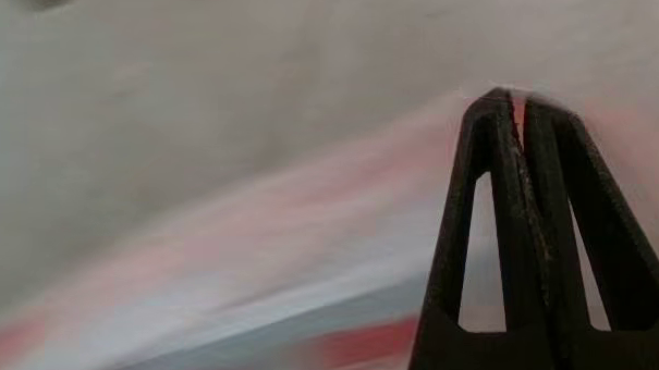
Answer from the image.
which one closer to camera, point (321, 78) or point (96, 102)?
That's point (321, 78).
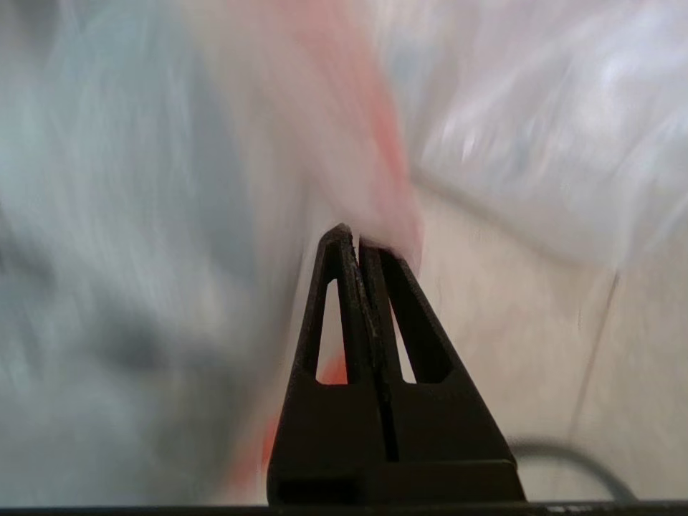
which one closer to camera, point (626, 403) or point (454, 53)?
That's point (454, 53).
